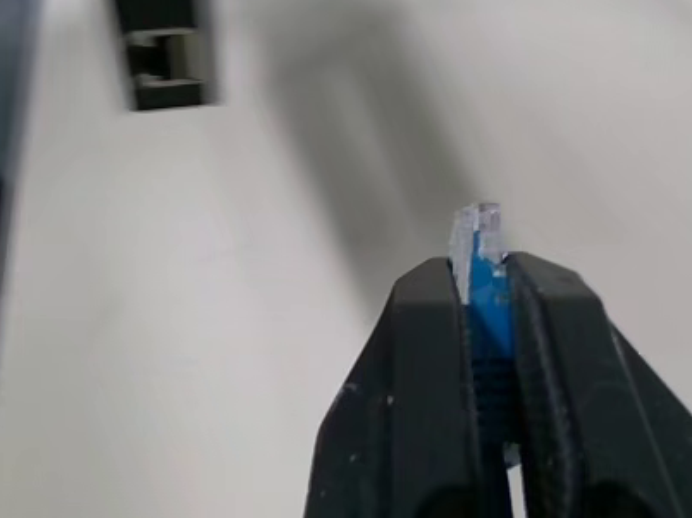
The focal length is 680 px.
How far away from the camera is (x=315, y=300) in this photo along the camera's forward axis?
22.0cm

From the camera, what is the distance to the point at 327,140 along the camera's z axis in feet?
0.85

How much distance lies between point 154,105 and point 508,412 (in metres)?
0.12

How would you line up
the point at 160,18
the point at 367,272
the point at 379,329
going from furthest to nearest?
the point at 367,272
the point at 160,18
the point at 379,329

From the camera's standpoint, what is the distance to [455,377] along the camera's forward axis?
0.07m

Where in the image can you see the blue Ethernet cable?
(477, 269)

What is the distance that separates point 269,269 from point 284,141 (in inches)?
2.28

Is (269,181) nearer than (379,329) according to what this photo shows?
No

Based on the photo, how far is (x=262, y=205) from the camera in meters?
0.25

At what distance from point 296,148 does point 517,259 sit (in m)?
0.18

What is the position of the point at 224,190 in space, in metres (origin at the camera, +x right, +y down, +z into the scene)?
(-0.045, -0.026, 0.259)

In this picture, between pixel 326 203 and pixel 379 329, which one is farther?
pixel 326 203

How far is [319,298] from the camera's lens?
220mm

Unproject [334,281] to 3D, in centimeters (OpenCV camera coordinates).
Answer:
(-0.3, 0.7, 22.2)

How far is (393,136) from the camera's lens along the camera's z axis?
0.821 ft

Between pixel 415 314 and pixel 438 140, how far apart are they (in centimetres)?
17.7

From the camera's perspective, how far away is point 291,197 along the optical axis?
0.25 metres

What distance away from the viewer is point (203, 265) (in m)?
0.24
